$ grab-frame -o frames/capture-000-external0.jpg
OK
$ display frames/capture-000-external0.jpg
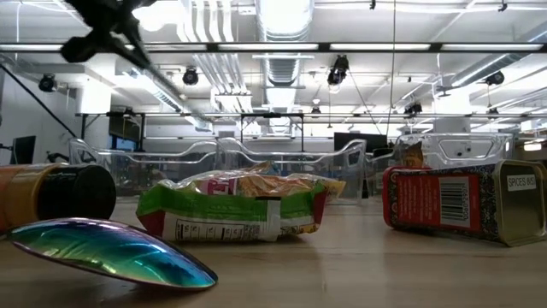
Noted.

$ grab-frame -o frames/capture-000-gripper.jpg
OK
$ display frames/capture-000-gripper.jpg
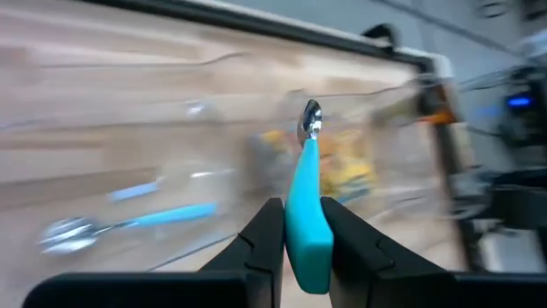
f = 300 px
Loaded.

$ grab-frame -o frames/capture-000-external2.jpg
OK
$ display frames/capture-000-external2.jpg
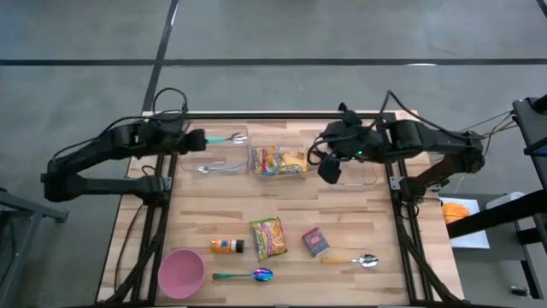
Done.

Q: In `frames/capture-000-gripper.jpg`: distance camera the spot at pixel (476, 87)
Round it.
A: 3.23 meters
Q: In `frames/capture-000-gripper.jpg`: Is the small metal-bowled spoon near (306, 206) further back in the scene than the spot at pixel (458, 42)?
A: no
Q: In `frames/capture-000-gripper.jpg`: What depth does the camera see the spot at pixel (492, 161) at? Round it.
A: 3.02 meters
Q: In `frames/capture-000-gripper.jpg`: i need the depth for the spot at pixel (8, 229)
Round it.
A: 0.25 meters
